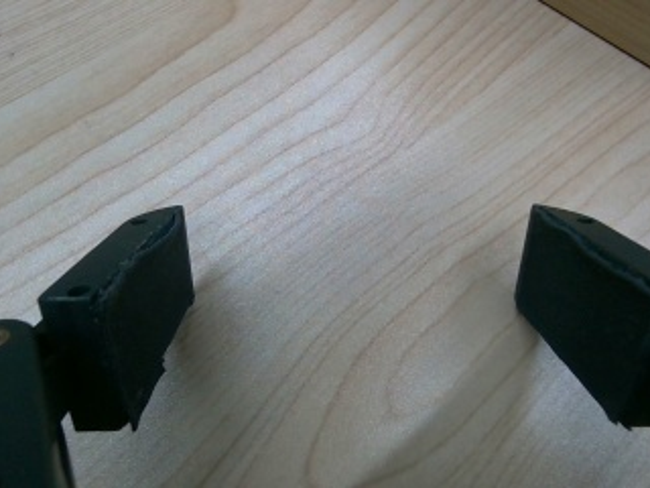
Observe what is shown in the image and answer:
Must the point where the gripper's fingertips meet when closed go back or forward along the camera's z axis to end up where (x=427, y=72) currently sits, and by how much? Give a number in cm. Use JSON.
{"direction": "forward", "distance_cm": 2.3}

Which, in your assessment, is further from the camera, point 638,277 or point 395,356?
point 395,356

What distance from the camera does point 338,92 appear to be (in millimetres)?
127

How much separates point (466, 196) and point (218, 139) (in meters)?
0.068

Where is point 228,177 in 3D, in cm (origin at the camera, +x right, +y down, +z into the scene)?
(-2.5, -1.7, 11.5)

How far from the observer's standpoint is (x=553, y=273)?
0.078m

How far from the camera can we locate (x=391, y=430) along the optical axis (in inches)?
3.55

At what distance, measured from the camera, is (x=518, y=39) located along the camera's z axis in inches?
5.39

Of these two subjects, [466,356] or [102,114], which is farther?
[102,114]

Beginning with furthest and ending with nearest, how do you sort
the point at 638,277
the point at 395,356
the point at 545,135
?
the point at 545,135 → the point at 395,356 → the point at 638,277

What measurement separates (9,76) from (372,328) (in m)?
0.128

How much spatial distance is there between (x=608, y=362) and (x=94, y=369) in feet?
0.248

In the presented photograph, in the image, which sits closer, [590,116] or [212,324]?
[212,324]

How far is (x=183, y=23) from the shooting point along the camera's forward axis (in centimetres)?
13.9

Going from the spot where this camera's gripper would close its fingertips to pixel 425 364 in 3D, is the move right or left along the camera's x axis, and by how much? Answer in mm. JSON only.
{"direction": "right", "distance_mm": 17}

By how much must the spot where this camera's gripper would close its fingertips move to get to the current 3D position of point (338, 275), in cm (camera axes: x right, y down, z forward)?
(-0.2, 1.2, -0.4)

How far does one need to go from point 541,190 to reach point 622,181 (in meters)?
0.022

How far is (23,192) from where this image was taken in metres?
0.113

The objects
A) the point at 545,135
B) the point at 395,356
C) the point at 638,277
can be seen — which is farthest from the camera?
the point at 545,135

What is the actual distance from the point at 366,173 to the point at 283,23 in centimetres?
6.1

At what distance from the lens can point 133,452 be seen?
88 mm

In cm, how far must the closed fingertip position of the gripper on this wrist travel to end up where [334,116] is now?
3.5

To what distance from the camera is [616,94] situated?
0.128 metres

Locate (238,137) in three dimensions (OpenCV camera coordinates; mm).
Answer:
(-24, -29, 120)

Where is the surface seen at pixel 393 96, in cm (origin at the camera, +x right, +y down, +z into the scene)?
(2.0, -4.2, 12.7)

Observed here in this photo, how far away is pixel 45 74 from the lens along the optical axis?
5.12 inches

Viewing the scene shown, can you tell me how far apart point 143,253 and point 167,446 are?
4.2 cm
